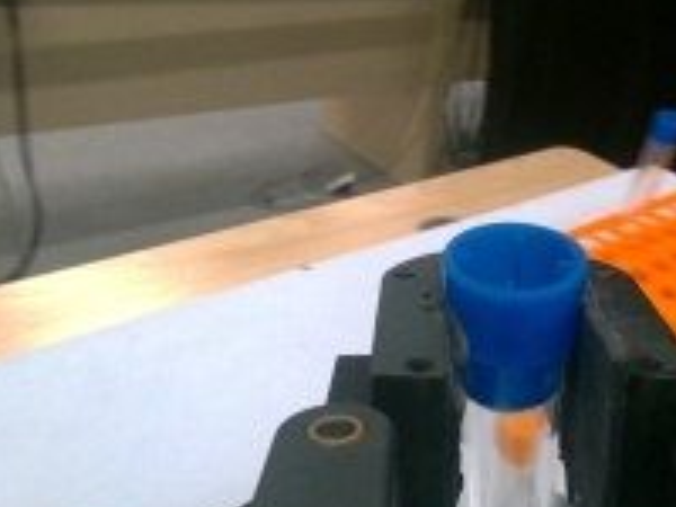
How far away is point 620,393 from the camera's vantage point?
76 mm

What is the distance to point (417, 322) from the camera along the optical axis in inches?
3.55

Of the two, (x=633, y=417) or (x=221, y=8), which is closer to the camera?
(x=633, y=417)

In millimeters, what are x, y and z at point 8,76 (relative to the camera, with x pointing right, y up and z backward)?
(-608, 328, -1474)

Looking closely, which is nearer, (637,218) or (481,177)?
(637,218)

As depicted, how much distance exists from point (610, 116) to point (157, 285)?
3.919ft

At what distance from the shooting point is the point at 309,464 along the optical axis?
2.61 inches

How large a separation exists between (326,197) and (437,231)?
5.102 feet

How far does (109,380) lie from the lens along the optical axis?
391mm

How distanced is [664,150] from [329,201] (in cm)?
167.6

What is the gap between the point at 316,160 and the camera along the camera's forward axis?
2319mm

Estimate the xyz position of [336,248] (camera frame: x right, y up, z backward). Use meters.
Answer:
(0.000, 0.003, -0.558)

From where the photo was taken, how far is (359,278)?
0.488m

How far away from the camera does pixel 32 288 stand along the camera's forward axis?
49.6 centimetres

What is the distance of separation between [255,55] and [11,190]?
0.585 meters

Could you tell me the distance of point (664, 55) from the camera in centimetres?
131.3

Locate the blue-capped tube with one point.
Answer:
[508,461]

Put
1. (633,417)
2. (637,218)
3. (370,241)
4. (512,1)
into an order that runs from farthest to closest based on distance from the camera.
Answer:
1. (512,1)
2. (370,241)
3. (637,218)
4. (633,417)
